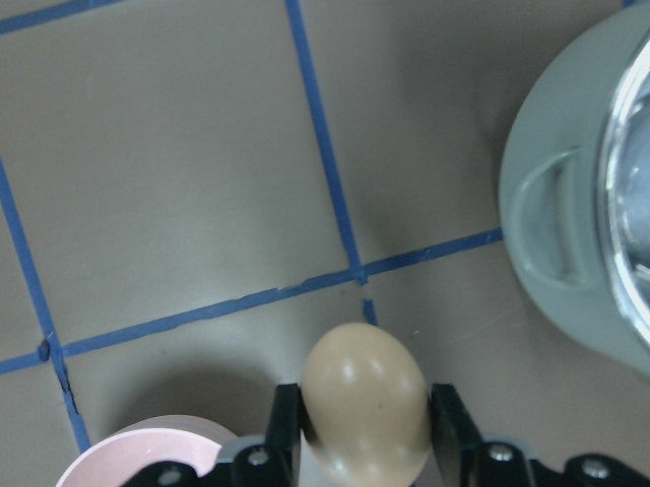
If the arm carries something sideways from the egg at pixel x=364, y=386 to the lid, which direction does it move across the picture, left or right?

Right.

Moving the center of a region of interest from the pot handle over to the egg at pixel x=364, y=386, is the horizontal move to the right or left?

Left.

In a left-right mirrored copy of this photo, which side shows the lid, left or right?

Left.

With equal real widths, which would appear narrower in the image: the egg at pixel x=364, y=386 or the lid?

The lid.

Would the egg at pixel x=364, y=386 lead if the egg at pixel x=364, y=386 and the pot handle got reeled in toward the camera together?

Yes.

